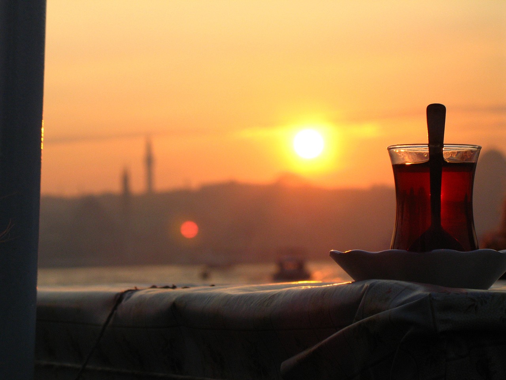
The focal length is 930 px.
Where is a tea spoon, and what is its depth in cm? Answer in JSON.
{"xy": [435, 179], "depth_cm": 56.4}
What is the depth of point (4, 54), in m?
0.626
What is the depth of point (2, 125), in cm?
61.5
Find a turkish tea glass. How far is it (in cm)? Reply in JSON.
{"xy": [420, 193], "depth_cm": 57.0}
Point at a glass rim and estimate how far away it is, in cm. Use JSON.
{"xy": [426, 146], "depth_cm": 57.1}
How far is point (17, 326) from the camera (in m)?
0.618
